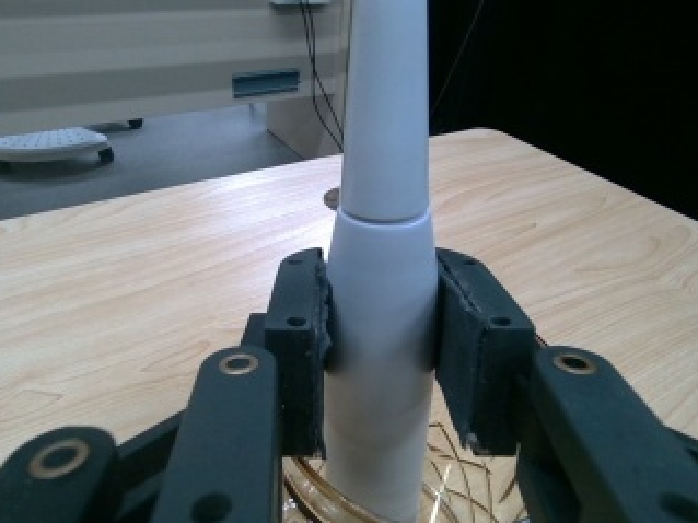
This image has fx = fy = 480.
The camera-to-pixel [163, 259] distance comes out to 31.4 centimeters.
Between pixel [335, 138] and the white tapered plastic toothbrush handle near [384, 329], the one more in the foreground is the white tapered plastic toothbrush handle near [384, 329].
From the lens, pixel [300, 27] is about 133.9 centimeters away.
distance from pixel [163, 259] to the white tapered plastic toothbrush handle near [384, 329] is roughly 25.9 centimeters
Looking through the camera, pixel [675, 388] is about 25.7 centimeters away.
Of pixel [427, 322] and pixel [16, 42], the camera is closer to pixel [427, 322].
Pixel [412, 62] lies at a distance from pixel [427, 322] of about 4.8 centimeters.
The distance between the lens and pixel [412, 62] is 8.1 centimeters.
